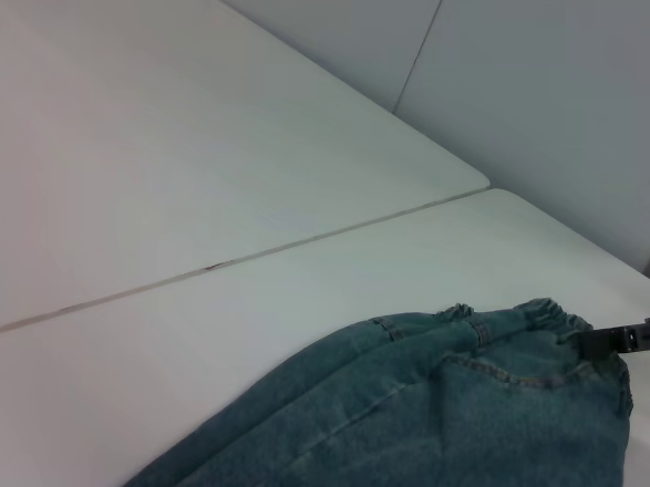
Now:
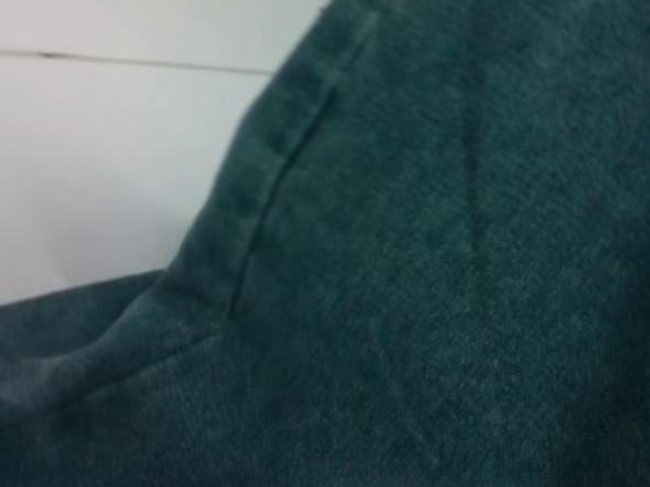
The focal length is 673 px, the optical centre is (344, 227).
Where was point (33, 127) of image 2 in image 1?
[227, 328]
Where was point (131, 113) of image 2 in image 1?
[276, 298]
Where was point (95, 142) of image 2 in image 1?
[264, 328]
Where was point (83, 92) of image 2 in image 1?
[244, 291]
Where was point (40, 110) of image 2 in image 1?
[226, 314]
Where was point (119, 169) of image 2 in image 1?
[284, 344]
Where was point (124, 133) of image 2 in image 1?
[277, 315]
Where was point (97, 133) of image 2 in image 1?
[263, 320]
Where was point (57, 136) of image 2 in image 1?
[242, 331]
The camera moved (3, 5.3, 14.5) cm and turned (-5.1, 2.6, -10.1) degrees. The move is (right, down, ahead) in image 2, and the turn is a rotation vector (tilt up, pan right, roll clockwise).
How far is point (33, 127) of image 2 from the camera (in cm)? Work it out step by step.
Match in image 1: (227, 328)
Lens distortion: small
Without the rotation = (227, 328) rotated by (5.1, -2.6, 10.1) degrees = (186, 244)
Parallax in x = 186 − 33 = 153 px
Pixels from centre = 186 − 344 = -158 px
Depth = (focal length × move right − pixels from centre × move ahead) / parallax = (673 × 3 − (-158) × 14.5) / 153 = (2019 − (-2291)) / 153 = 4310 / 153 = 28.2 cm
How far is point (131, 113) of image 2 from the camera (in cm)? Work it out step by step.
Match in image 1: (276, 298)
Lens distortion: small
Without the rotation = (276, 298) rotated by (5.1, -2.6, 10.1) degrees = (239, 223)
Parallax in y = 223 − 113 = 110 px
Pixels from centre = 223 − 227 = -4 px
Depth = (focal length × move down − pixels from centre × move ahead) / parallax = (673 × 5.3 − (-4) × 14.5) / 110 = (3566.9 − (-58)) / 110 = 3624.9 / 110 = 33.0 cm
